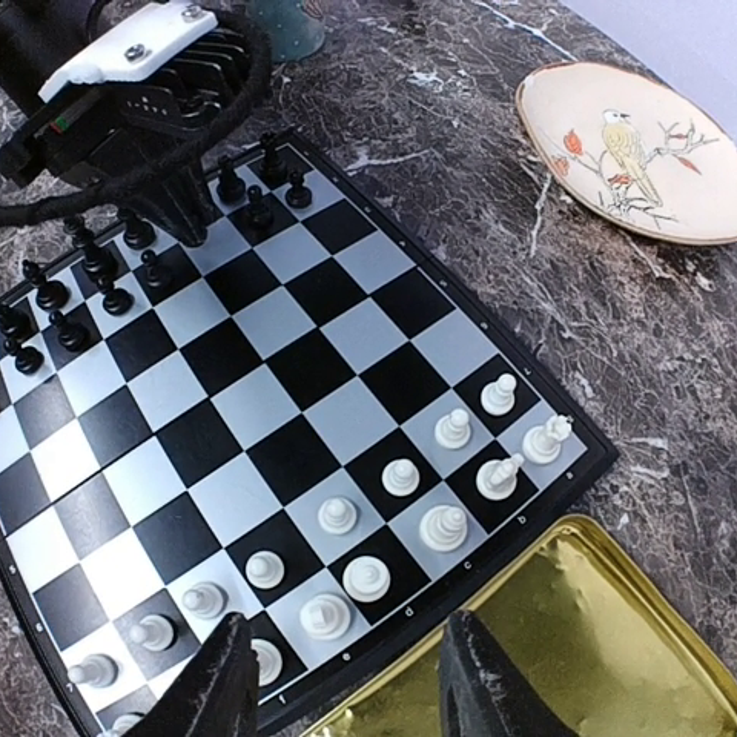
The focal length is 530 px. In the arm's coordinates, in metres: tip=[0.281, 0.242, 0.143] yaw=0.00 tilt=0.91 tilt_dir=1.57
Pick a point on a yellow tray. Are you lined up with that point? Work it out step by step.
Yellow tray: at (581, 621)
Going straight down, the gripper lands at: (348, 626)
Error right in the image ≈ 0.107 m
Error up in the image ≈ -0.006 m
Image right, in the arm's axes = (cos(yaw), sin(yaw)) = (cos(0.00), sin(0.00)) = (1.000, 0.000)
Image up, in the arm's axes = (-sin(yaw), cos(yaw)) = (0.000, 1.000)
Move = error right × image right + error up × image up = 0.107 × (1.000, 0.000) + (-0.006) × (0.000, 1.000) = (0.107, -0.006) m
Goal = tip + move = (0.281, 0.242) + (0.107, -0.006) = (0.388, 0.236) m
Distance to move = √(0.107² + (-0.006)²) = 0.107 m
Lined up (within 0.02 m)? 0.107 ≥ 0.02, so no
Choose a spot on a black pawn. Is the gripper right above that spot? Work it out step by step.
Black pawn: at (229, 183)
Going straight down, the gripper lands at: (348, 626)
Error right in the image ≈ -0.070 m
Error up in the image ≈ 0.236 m
Image right, in the arm's axes = (cos(yaw), sin(yaw)) = (cos(0.00), sin(0.00)) = (1.000, 0.000)
Image up, in the arm's axes = (-sin(yaw), cos(yaw)) = (0.000, 1.000)
Move = error right × image right + error up × image up = -0.070 × (1.000, 0.000) + 0.236 × (0.000, 1.000) = (-0.070, 0.236) m
Goal = tip + move = (0.281, 0.242) + (-0.070, 0.236) = (0.211, 0.478) m
Distance to move = √((-0.070)² + 0.236²) = 0.246 m
Lined up (within 0.02 m)? 0.246 ≥ 0.02, so no
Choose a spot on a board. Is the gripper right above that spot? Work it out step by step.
Board: at (304, 352)
Going straight down, the gripper lands at: (348, 626)
Error right in the image ≈ -0.020 m
Error up in the image ≈ 0.125 m
Image right, in the arm's axes = (cos(yaw), sin(yaw)) = (cos(0.00), sin(0.00)) = (1.000, 0.000)
Image up, in the arm's axes = (-sin(yaw), cos(yaw)) = (0.000, 1.000)
Move = error right × image right + error up × image up = -0.020 × (1.000, 0.000) + 0.125 × (0.000, 1.000) = (-0.020, 0.125) m
Goal = tip + move = (0.281, 0.242) + (-0.020, 0.125) = (0.261, 0.367) m
Distance to move = √((-0.020)² + 0.125²) = 0.127 m
Lined up (within 0.02 m)? 0.127 ≥ 0.02, so no
